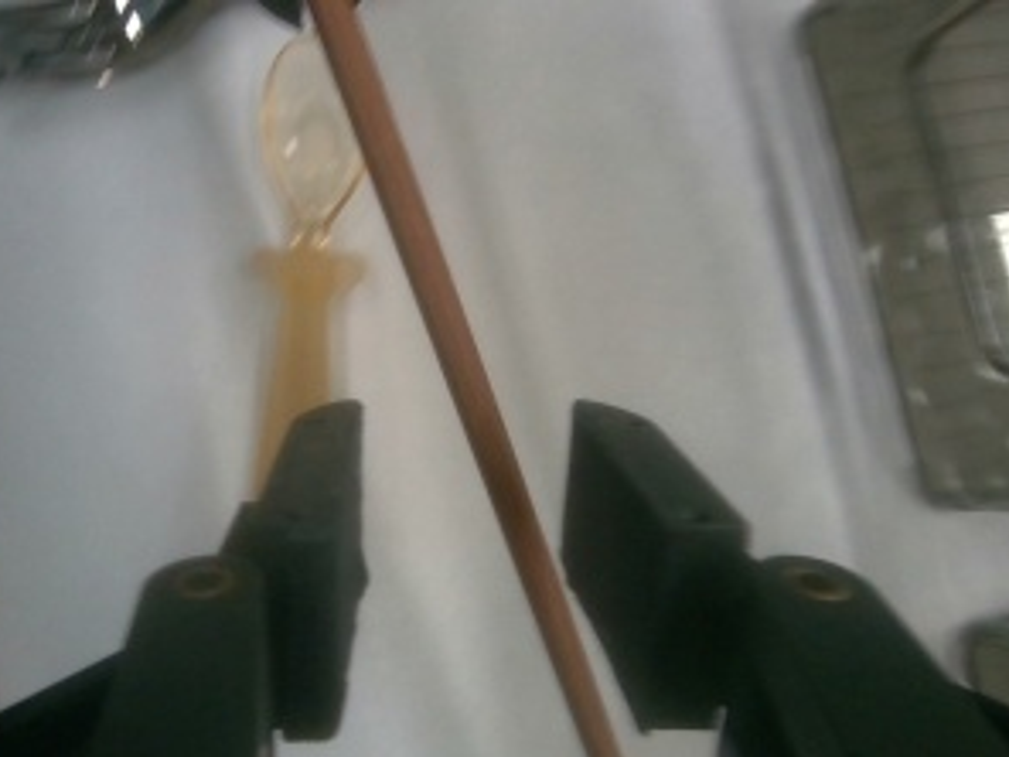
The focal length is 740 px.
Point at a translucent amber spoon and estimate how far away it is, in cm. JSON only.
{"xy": [311, 148], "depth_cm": 18.9}
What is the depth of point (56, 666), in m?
0.166
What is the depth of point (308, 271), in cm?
17.8
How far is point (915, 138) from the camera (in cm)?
18.4
